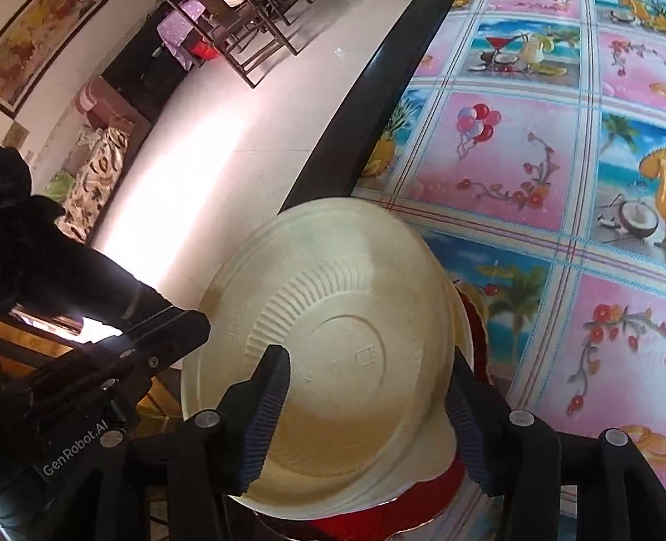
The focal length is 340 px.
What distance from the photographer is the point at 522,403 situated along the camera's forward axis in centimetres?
17.2

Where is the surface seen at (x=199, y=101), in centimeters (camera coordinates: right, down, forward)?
(-120.3, -147.0, 259.7)

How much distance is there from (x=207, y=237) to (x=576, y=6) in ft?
5.769

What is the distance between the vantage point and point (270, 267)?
188mm

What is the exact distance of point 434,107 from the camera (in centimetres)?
28.6

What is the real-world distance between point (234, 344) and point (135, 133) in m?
3.665

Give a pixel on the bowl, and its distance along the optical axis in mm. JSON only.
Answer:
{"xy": [329, 343], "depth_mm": 178}

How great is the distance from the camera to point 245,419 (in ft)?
0.269

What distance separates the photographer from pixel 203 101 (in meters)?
2.539

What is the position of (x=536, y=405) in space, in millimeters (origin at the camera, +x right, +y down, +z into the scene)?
(120, 82, 167)

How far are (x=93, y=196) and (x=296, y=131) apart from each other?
96.15 inches

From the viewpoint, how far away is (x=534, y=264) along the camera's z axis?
0.650 ft

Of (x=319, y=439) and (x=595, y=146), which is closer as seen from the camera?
(x=319, y=439)

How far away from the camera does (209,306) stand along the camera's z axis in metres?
0.188

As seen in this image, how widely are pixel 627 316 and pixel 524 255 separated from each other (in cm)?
8.4

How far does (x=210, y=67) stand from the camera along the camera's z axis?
114.06 inches

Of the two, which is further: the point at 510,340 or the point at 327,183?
the point at 327,183

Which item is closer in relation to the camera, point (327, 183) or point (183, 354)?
point (183, 354)
